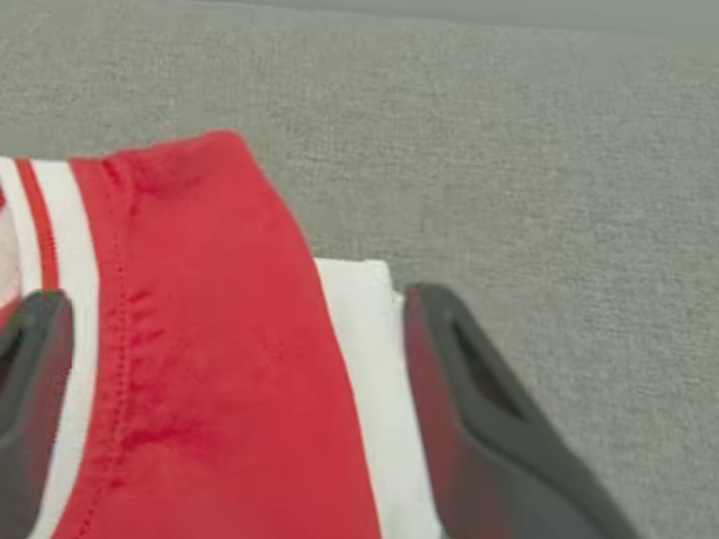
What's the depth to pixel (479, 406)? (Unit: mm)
91

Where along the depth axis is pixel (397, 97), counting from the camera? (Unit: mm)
356

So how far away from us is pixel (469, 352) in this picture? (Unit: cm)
9.8

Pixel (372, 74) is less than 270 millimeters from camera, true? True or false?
False

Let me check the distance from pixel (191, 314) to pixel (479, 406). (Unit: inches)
3.9

